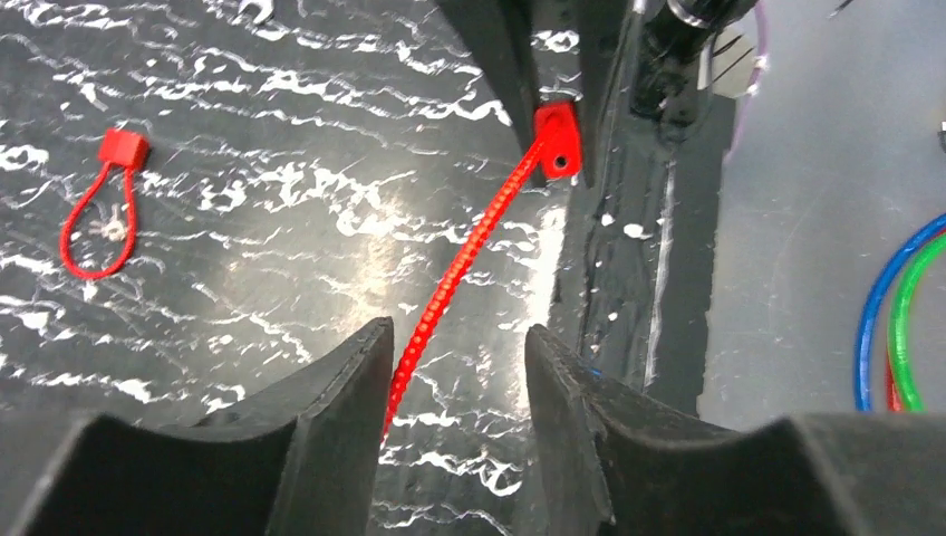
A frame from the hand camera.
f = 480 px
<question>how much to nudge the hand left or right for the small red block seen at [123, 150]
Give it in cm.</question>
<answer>left by 31.3 cm</answer>
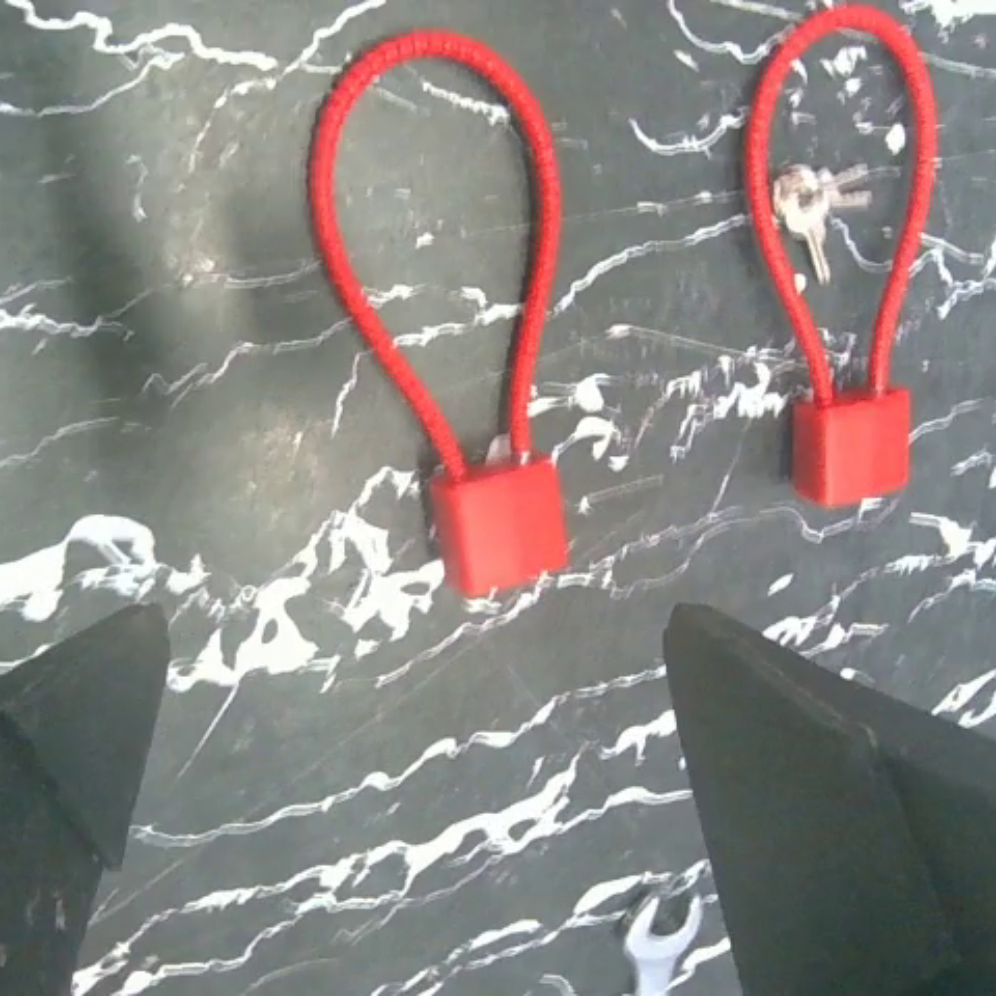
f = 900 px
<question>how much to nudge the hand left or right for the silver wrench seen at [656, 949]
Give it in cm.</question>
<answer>right by 9.3 cm</answer>
